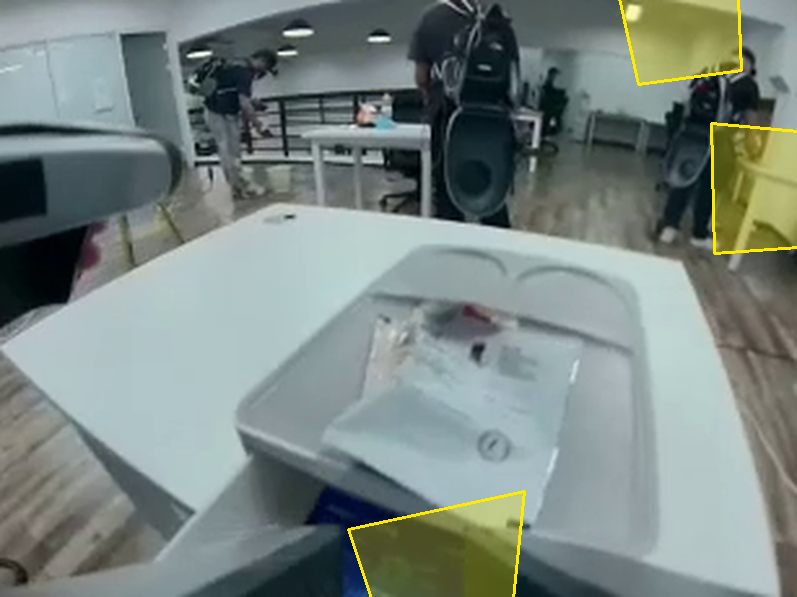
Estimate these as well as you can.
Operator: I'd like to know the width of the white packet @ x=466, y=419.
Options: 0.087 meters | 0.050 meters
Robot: 0.087 meters
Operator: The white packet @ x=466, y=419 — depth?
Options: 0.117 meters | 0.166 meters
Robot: 0.166 meters
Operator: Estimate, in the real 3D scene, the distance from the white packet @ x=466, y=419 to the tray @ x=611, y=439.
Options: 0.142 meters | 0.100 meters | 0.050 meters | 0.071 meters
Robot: 0.071 meters
